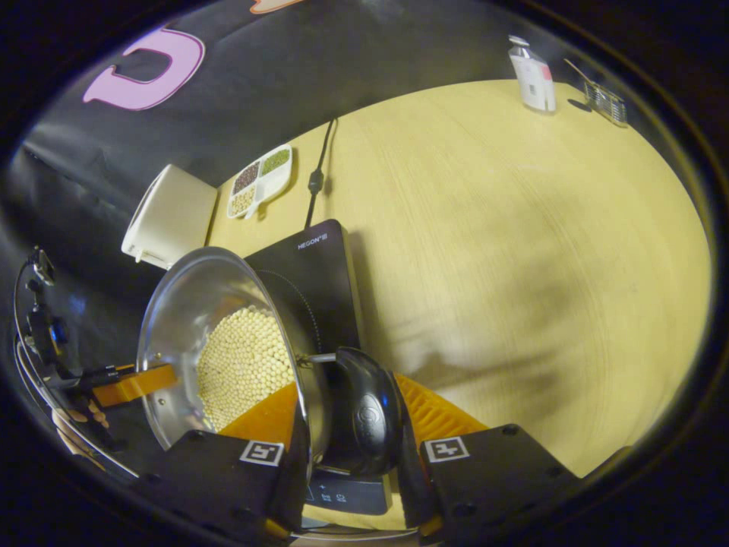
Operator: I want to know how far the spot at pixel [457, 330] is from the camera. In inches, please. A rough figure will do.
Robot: around 8 in
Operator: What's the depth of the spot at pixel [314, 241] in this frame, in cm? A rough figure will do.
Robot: around 24 cm
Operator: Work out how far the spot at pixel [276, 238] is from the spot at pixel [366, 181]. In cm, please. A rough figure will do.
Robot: around 16 cm
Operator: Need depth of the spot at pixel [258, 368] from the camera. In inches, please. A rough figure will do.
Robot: around 7 in
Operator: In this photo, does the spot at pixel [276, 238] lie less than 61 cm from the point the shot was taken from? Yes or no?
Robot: yes
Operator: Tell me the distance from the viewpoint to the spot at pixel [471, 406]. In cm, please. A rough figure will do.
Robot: around 17 cm
